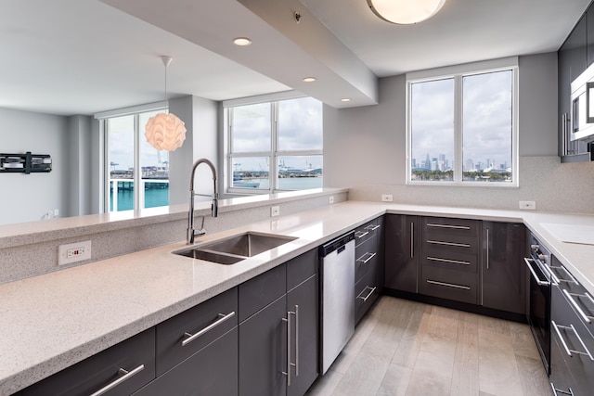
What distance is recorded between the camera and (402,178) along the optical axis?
3797mm

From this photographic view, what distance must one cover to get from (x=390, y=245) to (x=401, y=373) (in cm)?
133

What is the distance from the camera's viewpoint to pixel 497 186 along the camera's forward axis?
10.7ft

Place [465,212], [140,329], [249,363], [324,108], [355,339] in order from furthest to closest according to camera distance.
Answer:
[324,108]
[465,212]
[355,339]
[249,363]
[140,329]

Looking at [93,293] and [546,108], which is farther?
[546,108]

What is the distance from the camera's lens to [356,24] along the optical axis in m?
2.50

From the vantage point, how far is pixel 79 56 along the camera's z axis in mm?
3373

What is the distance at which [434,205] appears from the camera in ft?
11.5

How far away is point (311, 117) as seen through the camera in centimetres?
482

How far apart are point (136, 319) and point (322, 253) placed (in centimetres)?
117

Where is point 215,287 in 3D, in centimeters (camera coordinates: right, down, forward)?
(-28, 30, 109)

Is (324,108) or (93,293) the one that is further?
(324,108)

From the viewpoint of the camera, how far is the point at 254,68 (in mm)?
2613

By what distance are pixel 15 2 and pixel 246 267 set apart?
2721 mm

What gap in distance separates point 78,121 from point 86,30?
4682 mm

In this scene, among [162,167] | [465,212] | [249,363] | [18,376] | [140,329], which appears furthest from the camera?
[162,167]

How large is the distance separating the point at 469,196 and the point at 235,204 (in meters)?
2.55

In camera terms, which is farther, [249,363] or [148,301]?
[249,363]

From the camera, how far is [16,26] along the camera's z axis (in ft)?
8.91

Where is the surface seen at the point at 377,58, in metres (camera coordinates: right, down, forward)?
(0.81, -1.40, 3.22)

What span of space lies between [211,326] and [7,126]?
23.8ft

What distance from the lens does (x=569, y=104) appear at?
2557mm

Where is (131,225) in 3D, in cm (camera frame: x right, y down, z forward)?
(-77, 13, 150)
